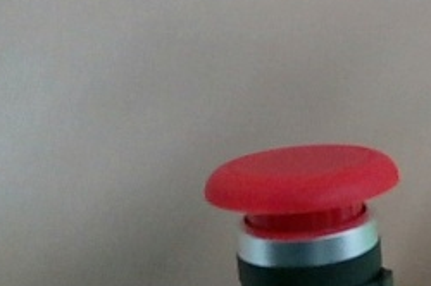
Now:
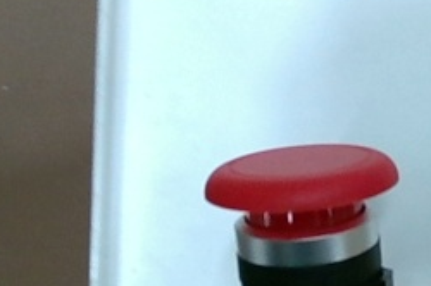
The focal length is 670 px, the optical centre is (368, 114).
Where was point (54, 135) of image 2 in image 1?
out of view
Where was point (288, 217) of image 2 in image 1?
moved
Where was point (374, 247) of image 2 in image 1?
on the gripper
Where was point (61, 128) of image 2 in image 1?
out of view
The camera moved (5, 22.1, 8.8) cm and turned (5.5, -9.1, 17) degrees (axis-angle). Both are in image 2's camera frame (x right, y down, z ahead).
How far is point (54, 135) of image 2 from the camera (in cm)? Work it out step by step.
In image 1: out of view, so can't triangulate
Estimated depth: about 34.1 cm
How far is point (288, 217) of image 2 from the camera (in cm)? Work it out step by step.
In image 1: it moved, so can't triangulate
Estimated depth: about 13.9 cm
